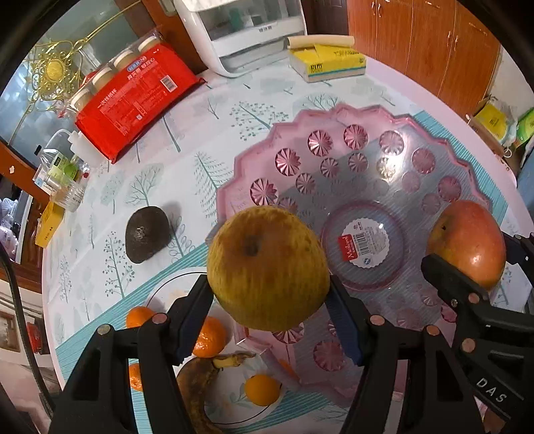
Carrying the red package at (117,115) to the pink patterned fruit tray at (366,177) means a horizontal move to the right in the frame.
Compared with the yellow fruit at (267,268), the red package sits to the left in the photo.
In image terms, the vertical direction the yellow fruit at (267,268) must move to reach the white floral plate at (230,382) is down.
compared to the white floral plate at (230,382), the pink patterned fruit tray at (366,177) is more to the right in this shot.
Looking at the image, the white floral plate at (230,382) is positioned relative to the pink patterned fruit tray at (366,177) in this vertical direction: down.
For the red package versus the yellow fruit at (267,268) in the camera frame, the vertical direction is up.
